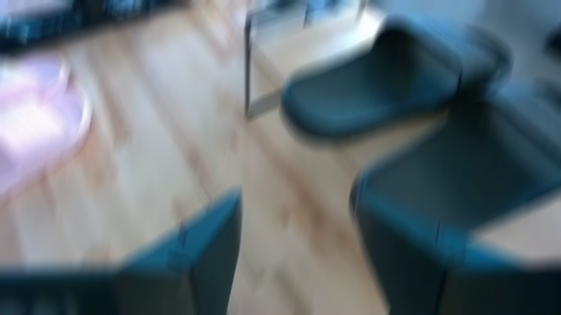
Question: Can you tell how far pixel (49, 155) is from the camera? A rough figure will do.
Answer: 40 cm

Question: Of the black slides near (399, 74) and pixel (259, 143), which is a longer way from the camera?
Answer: Pixel (259, 143)

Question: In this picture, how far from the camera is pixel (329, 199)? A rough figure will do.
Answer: 42 cm

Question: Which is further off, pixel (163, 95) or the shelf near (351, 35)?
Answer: Pixel (163, 95)

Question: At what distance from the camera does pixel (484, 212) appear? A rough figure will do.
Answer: 24 cm

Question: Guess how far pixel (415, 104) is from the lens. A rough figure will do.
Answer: 29 cm

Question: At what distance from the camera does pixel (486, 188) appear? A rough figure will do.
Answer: 25 cm

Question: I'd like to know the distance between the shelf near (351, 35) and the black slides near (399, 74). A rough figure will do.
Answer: 10 cm

